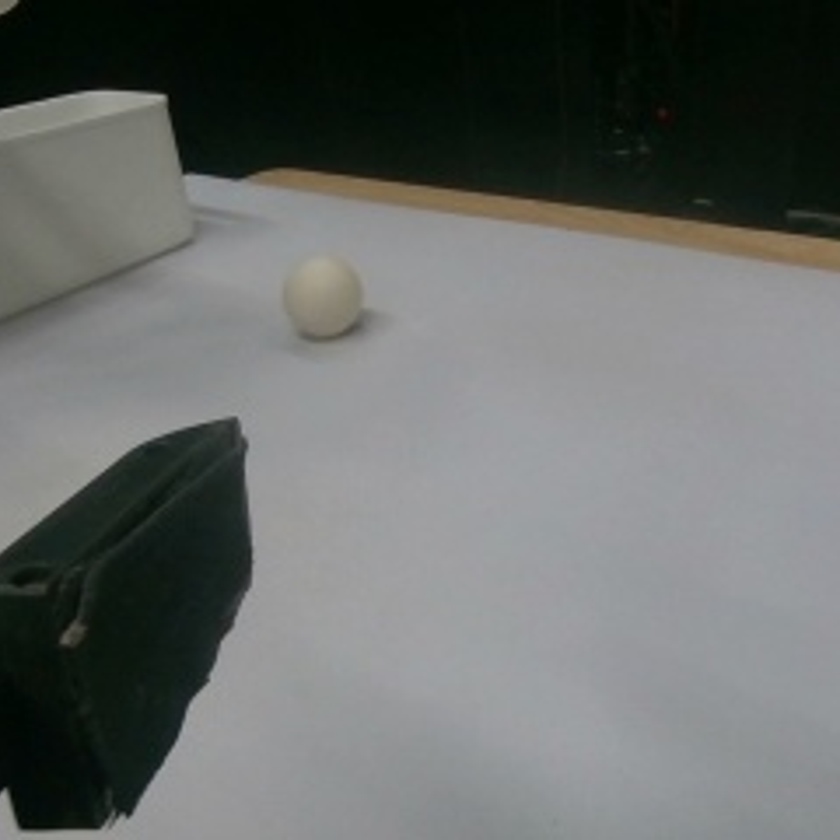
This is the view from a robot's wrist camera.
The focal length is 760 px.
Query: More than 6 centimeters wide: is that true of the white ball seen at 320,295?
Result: no
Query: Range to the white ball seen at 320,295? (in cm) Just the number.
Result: 37.0
